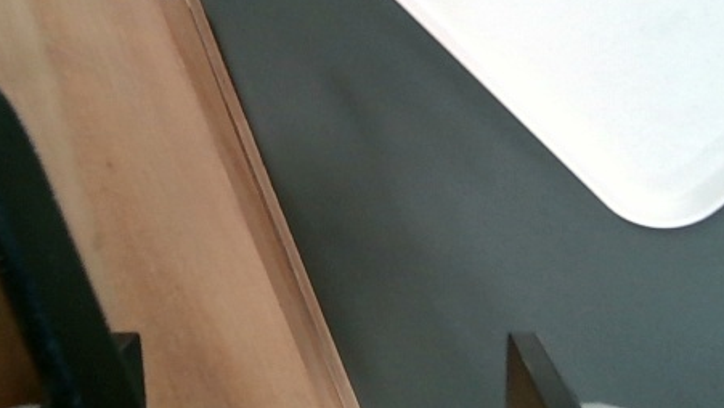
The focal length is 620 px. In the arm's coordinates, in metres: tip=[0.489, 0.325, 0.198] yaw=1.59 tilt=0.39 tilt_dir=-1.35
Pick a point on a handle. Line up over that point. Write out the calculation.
Handle: at (15, 228)
Where the gripper would land: (483, 155)
Gap right in the picture ≈ -0.025 m
Gap up in the picture ≈ 0.047 m, ignoring height (the point only appears below the landing spot because of the viewpoint)
Picture right, in the arm's axes = (cos(yaw), sin(yaw)) = (cos(1.59), sin(1.59)) = (-0.019, 1.000)
Picture up, in the arm's axes = (-sin(yaw), cos(yaw)) = (-1.000, -0.019)
Move = gap right · picture right + gap up · picture up = -0.025 · (-0.019, 1.000) + 0.047 · (-1.000, -0.019) = (-0.047, -0.026) m
New position = tip + move = (0.489, 0.325) + (-0.047, -0.026) = (0.442, 0.299) m
Length of the move = √((-0.047)² + (-0.026)²) = 0.054 m
Lined up to begin with (within 0.02 m)? 0.054 ≥ 0.02, so no
